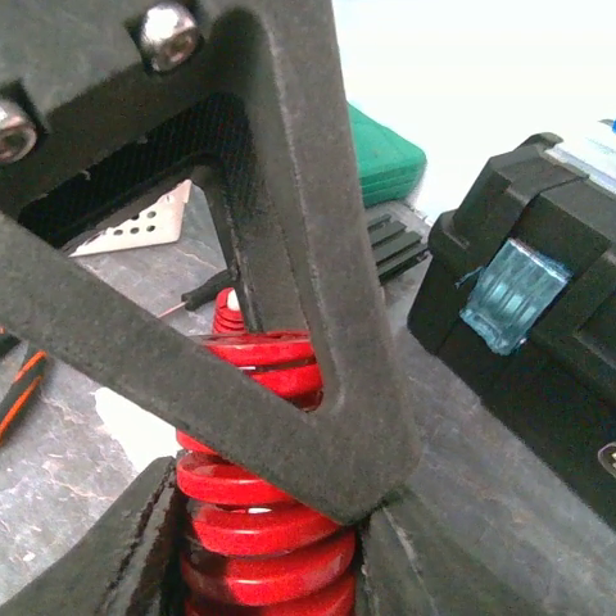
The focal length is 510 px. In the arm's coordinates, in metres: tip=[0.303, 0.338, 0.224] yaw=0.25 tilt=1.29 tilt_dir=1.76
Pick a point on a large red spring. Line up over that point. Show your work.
Large red spring: pixel (261, 555)
Spot straight below the gripper: (252, 491)
Offset right in the image ≈ 0.000 m
Offset up in the image ≈ -0.016 m
Image right, in the arm's axes = (cos(yaw), sin(yaw)) = (cos(0.25), sin(0.25)) = (0.969, 0.247)
Image up, in the arm's axes = (-sin(yaw), cos(yaw)) = (-0.247, 0.969)
Move = offset right × image right + offset up × image up = 0.000 × (0.969, 0.247) + (-0.016) × (-0.247, 0.969) = (0.004, -0.016) m
Target = tip + move = (0.303, 0.338) + (0.004, -0.016) = (0.307, 0.322) m
Length of the move = √(0.004² + (-0.016)²) = 0.016 m
Lined up to begin with (within 0.02 m)? 0.016 < 0.02, so yes
